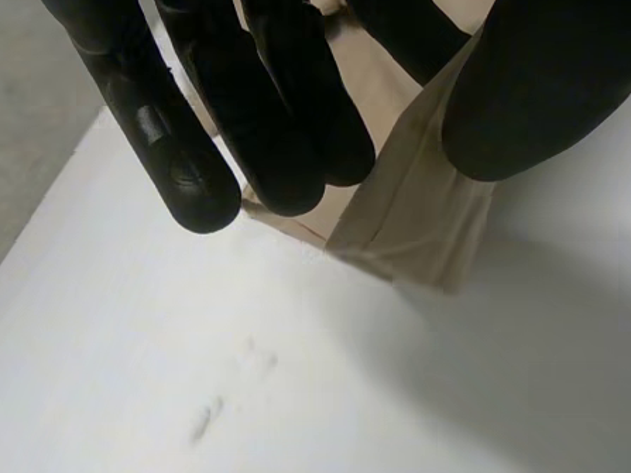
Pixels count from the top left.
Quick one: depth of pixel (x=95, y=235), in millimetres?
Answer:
Its depth is about 550 mm.
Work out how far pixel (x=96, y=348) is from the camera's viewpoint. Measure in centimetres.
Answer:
Depth: 43.5 cm.
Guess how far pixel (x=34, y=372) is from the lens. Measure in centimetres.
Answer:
Approximately 50.3 cm.
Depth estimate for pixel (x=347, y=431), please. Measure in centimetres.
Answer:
The depth is 23.2 cm.
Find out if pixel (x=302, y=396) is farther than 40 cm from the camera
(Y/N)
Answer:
N.
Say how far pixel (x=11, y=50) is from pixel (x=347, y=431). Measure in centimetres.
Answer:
Around 67.6 cm, point to point.
